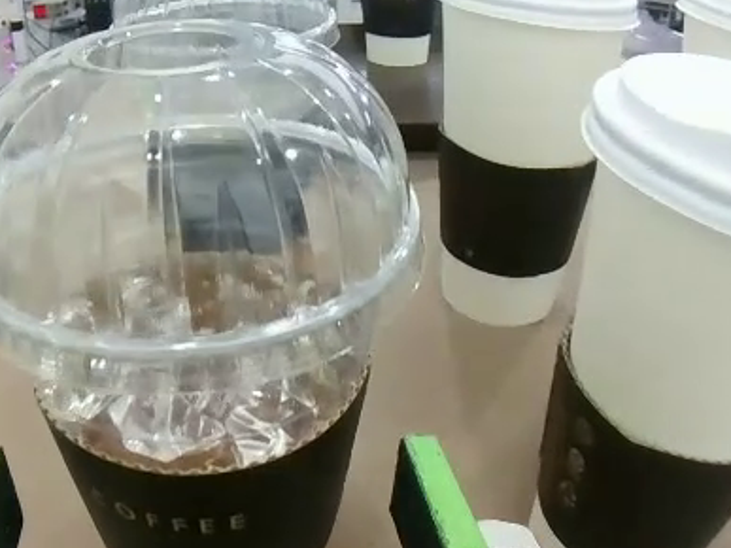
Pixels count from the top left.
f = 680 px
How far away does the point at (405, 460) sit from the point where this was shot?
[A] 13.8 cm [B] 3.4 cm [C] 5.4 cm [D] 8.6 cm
[A]
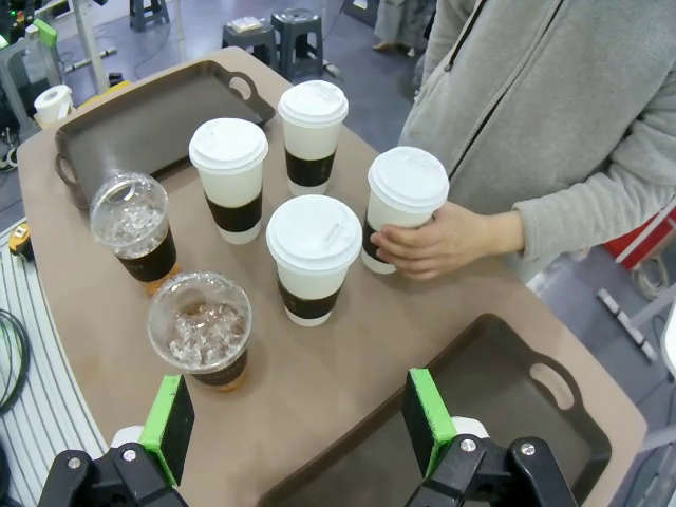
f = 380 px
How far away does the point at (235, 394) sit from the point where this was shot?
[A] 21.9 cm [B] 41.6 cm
[B]
